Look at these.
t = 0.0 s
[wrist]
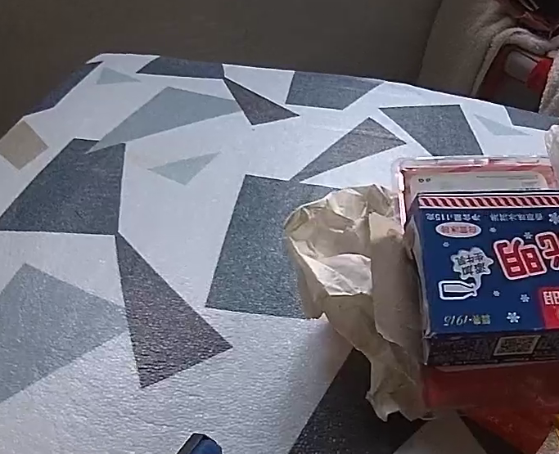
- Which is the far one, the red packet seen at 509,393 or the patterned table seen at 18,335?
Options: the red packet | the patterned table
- the patterned table
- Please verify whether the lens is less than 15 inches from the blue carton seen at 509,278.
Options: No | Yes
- Yes
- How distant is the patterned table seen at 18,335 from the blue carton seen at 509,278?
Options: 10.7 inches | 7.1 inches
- 10.7 inches
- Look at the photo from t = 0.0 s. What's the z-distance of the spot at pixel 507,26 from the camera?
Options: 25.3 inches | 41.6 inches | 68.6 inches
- 41.6 inches
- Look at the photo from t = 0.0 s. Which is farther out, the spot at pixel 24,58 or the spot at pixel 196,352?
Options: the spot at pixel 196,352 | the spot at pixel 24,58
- the spot at pixel 24,58
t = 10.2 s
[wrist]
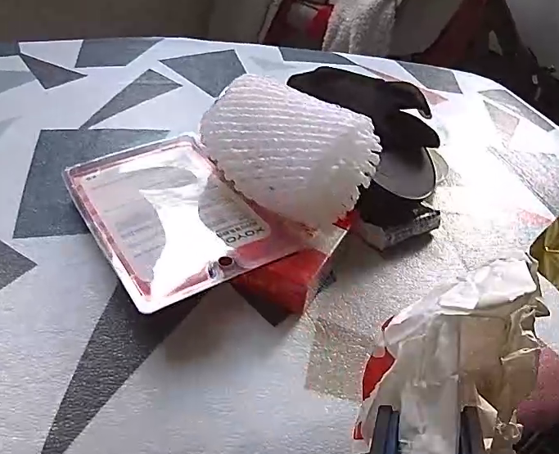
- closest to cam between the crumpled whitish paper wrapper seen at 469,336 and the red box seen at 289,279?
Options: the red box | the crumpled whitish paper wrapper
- the crumpled whitish paper wrapper
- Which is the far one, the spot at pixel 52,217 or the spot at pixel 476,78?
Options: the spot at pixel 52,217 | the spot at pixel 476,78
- the spot at pixel 476,78
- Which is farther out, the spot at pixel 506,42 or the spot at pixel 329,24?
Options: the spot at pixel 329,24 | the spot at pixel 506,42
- the spot at pixel 506,42
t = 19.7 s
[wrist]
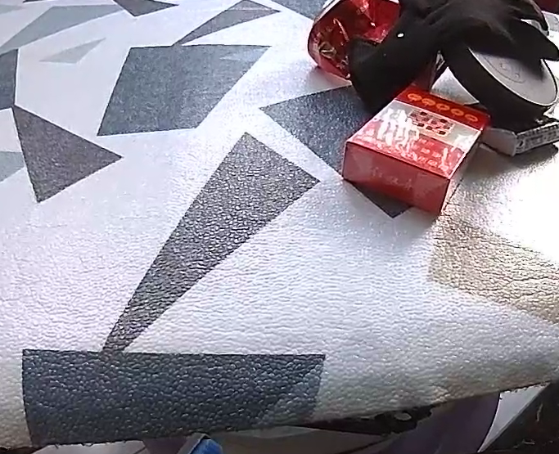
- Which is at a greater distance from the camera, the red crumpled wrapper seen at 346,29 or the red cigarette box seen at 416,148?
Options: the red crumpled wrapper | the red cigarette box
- the red crumpled wrapper
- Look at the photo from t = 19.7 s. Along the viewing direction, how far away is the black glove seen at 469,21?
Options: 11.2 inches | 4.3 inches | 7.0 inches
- 11.2 inches
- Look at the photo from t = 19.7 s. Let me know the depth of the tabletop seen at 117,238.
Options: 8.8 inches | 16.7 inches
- 8.8 inches
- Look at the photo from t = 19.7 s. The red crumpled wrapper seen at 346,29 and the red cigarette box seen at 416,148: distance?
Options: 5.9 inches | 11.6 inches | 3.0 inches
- 5.9 inches
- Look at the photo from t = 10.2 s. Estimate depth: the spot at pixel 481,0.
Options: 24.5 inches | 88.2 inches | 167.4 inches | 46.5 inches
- 46.5 inches
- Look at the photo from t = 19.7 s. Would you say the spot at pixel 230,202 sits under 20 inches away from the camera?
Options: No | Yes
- Yes
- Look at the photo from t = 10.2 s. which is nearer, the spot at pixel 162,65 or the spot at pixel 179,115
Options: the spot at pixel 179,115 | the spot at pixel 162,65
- the spot at pixel 179,115
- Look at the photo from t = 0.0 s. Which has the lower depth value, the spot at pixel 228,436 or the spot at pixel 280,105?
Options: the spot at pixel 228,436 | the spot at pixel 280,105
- the spot at pixel 228,436
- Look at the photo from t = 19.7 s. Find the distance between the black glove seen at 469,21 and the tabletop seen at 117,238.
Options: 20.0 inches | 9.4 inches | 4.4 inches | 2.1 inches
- 9.4 inches
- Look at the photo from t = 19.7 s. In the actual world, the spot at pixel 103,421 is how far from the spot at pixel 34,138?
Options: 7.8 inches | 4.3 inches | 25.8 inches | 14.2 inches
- 7.8 inches
